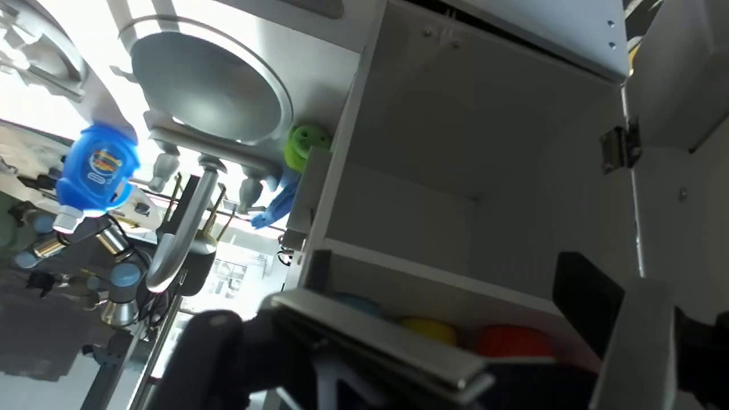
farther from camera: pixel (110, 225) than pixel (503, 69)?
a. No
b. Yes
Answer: b. Yes
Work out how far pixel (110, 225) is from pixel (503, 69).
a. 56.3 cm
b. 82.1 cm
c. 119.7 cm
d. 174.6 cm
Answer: d. 174.6 cm
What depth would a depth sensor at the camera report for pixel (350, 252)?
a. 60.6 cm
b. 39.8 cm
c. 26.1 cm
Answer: c. 26.1 cm
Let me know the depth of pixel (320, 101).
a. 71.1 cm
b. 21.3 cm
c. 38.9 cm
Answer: c. 38.9 cm
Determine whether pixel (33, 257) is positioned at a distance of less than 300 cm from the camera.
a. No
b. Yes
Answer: b. Yes
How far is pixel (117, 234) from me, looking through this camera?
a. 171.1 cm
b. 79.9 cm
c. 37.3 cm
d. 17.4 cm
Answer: a. 171.1 cm
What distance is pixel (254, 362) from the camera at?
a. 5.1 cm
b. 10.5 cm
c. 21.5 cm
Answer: b. 10.5 cm
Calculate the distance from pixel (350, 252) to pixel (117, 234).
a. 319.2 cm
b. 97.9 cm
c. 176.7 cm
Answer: c. 176.7 cm
